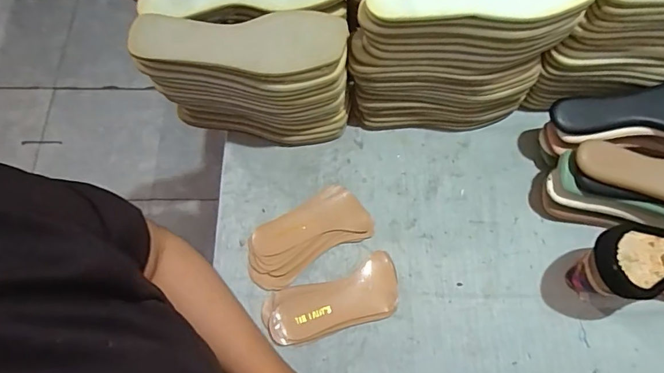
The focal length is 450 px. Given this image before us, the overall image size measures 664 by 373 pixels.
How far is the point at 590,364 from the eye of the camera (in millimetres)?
557

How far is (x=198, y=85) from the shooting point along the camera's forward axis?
21.31 inches

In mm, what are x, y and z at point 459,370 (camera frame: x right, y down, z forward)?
(158, 227, 559)

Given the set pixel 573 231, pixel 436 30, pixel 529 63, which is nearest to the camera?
pixel 436 30

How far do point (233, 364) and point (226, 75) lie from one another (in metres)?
0.305

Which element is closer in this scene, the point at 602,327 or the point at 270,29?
the point at 270,29

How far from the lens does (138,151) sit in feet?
5.050

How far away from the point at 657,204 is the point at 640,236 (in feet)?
0.197

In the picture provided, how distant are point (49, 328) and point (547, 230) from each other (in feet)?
1.945

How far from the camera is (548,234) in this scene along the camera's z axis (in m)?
0.620

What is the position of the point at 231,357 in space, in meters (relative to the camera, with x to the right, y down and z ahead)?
(-0.093, 0.157, 0.421)

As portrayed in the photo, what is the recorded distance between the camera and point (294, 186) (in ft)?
2.114

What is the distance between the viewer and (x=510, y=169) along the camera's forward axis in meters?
0.654

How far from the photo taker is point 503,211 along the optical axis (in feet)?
2.084

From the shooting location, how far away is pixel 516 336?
574 mm

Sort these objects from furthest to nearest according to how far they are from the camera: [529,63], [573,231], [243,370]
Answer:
1. [573,231]
2. [529,63]
3. [243,370]

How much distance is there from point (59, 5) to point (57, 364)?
1.890 metres

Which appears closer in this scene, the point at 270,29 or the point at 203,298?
the point at 203,298

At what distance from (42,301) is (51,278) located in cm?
1.3

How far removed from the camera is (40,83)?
1543 millimetres

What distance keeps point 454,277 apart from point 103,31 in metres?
1.691

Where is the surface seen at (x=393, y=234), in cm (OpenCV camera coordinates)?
(8.7, 6.7, 62.4)
